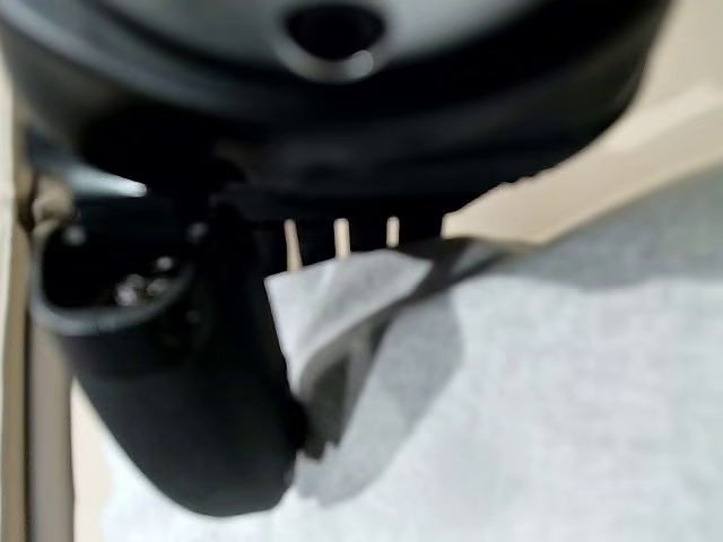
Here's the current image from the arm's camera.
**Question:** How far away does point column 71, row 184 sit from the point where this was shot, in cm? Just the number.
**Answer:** 5.8

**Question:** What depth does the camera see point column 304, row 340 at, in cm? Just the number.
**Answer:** 12.3

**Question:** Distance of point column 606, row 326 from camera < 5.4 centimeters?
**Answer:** No.

